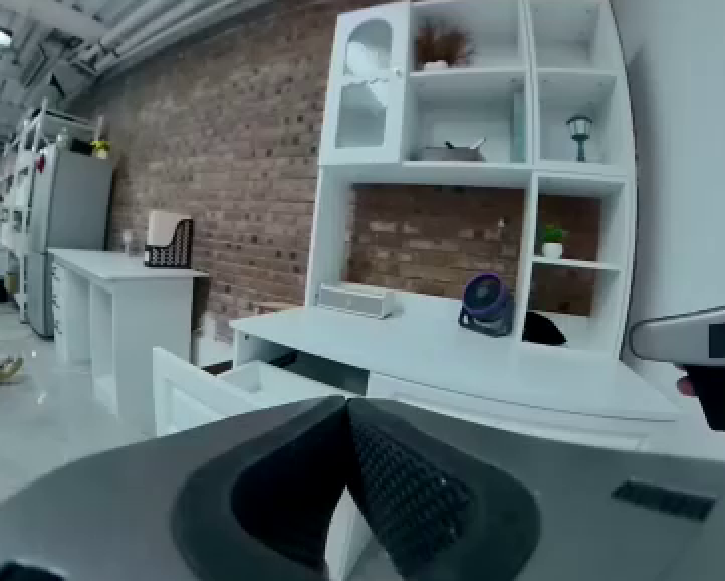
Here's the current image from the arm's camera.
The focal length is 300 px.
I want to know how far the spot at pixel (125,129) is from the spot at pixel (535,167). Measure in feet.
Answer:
About 9.8 ft
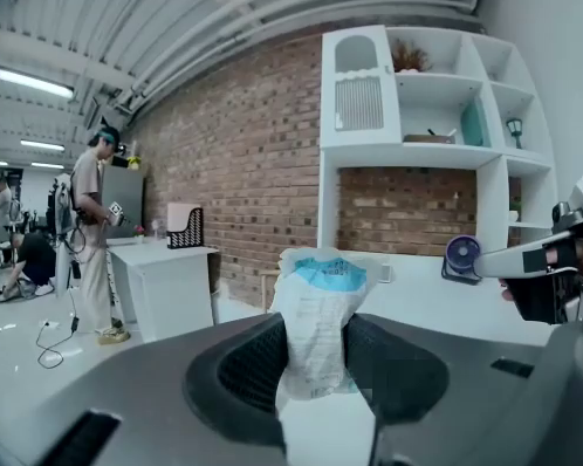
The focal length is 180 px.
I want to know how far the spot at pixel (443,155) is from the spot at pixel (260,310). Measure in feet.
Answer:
About 4.4 ft
